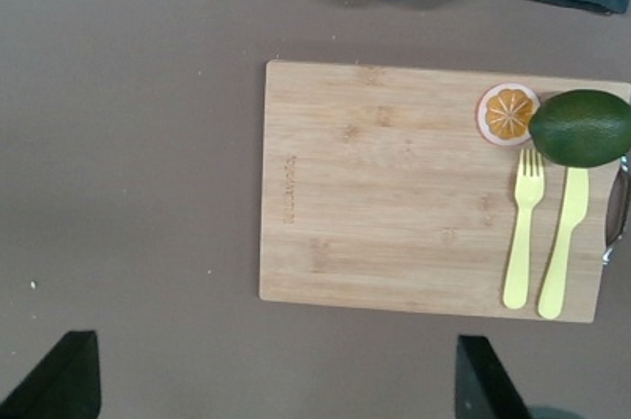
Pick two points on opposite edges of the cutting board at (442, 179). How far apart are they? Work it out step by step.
True span ≈ 23.5 cm
Edges: (435, 312), (449, 73)
Apparent span = sqrt((449 - 435)^2 + (312 - 73)^2) = 239 px
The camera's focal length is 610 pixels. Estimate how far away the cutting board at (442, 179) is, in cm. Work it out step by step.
Distance from the camera = focal length * true span / apparent span = 610 * 23.5 / 239 = 60.0 cm
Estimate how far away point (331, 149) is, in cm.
56.5
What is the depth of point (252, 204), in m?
0.60
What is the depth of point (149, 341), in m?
0.64
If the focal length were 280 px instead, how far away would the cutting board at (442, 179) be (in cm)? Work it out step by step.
Distance from the camera = focal length * true span / apparent span = 280 * 23.5 / 239 = 27.5 cm
